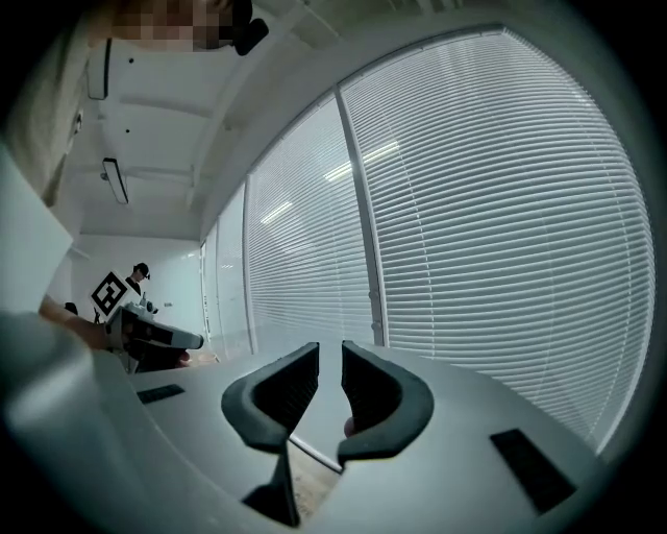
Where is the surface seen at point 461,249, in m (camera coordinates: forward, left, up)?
(0.389, -0.376, 0.044)

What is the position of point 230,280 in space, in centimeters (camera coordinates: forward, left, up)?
(153.3, 111.8, -16.8)

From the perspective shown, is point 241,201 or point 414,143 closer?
point 414,143

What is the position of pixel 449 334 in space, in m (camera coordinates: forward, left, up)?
(0.397, -0.357, -0.215)

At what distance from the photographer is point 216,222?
2199 mm

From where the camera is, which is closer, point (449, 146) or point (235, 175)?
point (449, 146)

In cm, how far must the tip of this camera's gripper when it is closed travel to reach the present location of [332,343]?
64.4

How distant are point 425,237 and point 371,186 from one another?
0.936ft

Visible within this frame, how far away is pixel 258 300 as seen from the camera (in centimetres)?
110.9

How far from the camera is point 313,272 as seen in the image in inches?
29.78

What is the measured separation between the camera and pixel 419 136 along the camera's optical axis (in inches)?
17.36

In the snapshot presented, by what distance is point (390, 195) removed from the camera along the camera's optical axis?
52.5 cm

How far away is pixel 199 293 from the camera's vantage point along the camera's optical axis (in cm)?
312.6

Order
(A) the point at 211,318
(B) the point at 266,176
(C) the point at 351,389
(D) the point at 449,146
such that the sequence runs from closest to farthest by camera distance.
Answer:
(C) the point at 351,389, (D) the point at 449,146, (B) the point at 266,176, (A) the point at 211,318

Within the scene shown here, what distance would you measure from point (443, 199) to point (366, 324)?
1.685ft

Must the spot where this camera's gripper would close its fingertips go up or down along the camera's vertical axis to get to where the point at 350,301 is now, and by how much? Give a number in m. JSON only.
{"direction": "down", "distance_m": 0.098}

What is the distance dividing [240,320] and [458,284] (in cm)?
167.3

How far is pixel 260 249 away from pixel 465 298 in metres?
1.20

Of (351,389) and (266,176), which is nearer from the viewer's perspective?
(351,389)

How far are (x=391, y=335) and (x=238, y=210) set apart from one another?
174.3 cm

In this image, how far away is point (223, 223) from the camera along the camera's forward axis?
6.002 feet

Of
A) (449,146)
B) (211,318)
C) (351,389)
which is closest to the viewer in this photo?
(351,389)

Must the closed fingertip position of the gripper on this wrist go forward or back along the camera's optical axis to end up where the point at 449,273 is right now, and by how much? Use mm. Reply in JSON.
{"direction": "forward", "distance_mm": 303}

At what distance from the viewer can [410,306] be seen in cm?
48.0

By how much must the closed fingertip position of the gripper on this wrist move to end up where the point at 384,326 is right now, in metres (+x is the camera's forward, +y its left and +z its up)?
(0.420, -0.187, -0.170)

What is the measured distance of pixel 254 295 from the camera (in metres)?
1.15

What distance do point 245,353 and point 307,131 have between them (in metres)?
1.92
